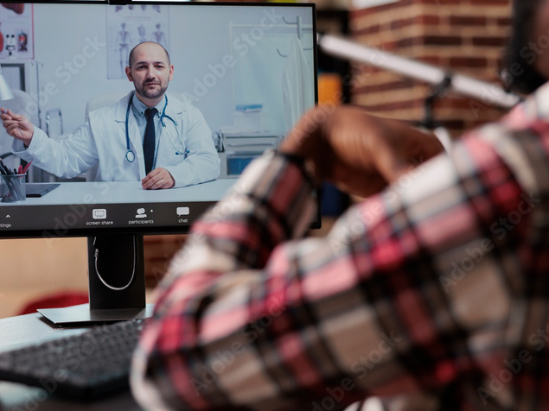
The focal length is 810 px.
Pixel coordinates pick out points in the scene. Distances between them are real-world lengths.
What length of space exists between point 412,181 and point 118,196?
80 centimetres

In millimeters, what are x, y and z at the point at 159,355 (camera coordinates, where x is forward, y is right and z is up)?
(600, -85, -111)

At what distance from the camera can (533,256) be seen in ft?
1.74

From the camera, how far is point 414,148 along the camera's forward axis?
0.74m

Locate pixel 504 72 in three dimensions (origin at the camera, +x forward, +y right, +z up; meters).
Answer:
(0.76, 0.22, 0.12)

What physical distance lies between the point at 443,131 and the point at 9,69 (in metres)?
1.84

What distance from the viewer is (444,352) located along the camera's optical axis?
1.79ft

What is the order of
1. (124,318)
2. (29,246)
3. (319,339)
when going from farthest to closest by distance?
(29,246) → (124,318) → (319,339)

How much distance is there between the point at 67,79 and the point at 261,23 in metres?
0.32

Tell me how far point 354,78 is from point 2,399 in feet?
10.3

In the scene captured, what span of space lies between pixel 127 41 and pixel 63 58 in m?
0.10

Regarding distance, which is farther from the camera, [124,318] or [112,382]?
[124,318]

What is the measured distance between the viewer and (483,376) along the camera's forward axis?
57cm

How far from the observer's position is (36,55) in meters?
1.28

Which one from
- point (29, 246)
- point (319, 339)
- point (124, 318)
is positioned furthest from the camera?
point (29, 246)

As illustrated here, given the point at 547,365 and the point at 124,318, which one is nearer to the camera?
the point at 547,365

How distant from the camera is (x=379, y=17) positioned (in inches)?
141

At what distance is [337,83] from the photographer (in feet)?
11.7

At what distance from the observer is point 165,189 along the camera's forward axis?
50.8 inches

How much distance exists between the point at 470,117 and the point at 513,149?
300 centimetres

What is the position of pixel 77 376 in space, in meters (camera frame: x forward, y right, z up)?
(0.74, -0.18, -0.16)

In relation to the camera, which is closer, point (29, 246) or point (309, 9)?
point (309, 9)

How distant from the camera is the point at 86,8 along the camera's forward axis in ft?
4.26
